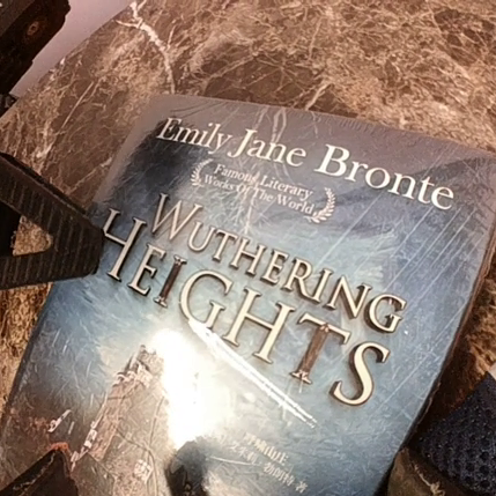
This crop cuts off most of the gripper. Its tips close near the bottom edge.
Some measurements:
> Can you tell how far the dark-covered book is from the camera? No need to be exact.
11 centimetres.
